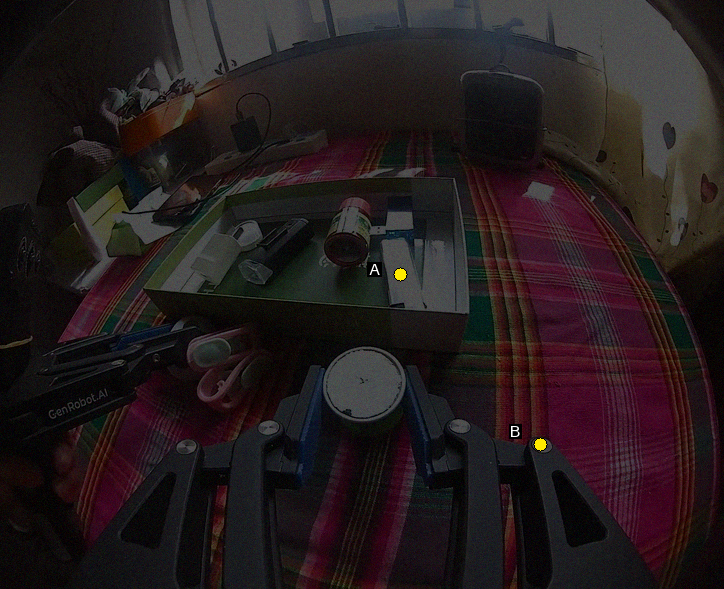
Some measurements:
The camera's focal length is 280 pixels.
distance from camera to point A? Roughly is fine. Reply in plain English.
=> Roughly 18 cm from the viewpoint.
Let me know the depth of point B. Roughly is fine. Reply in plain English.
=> About 6 cm.
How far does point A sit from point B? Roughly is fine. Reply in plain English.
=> ~13 cm
